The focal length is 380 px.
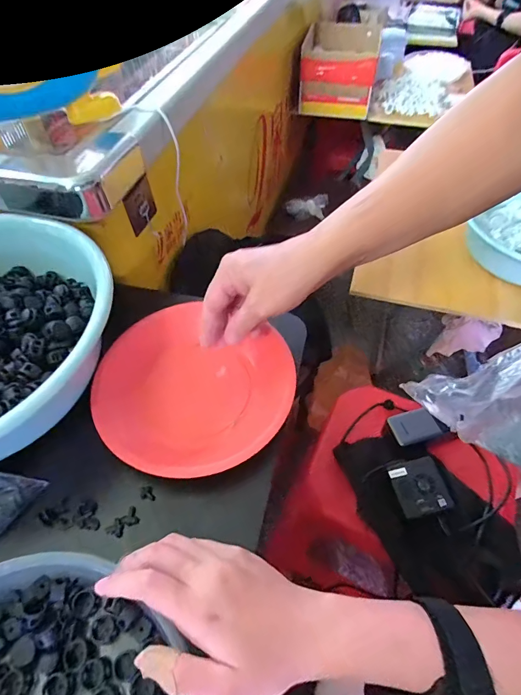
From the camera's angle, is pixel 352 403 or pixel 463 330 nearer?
pixel 352 403

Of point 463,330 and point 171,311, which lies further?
point 463,330

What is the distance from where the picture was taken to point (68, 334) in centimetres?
35.0

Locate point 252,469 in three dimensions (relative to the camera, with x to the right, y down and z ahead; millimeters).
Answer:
(-7, 108, 332)

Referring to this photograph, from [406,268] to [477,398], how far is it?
526 millimetres

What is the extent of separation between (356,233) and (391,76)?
1.544 m

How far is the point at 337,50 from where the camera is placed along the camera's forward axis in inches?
54.98

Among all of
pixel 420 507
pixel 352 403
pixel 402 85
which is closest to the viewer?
pixel 420 507

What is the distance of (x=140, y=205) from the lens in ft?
1.678

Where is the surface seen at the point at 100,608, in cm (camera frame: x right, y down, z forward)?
(-11.8, 19.2, 27.5)

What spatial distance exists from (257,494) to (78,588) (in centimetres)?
15.0

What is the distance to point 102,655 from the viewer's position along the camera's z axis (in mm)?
260

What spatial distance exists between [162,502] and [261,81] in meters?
1.337

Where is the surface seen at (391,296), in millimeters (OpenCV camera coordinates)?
(256, -101, 737)

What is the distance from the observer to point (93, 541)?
0.309 m

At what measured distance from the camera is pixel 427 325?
1.461m

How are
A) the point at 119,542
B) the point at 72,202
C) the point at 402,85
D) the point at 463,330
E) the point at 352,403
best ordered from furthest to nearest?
the point at 402,85, the point at 463,330, the point at 352,403, the point at 72,202, the point at 119,542

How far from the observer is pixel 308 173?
6.451ft

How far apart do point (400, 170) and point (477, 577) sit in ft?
1.725

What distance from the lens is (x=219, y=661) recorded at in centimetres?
22.7

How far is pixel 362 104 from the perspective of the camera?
4.015 feet

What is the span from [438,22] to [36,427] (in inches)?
113.15

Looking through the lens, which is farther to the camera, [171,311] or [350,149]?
[350,149]
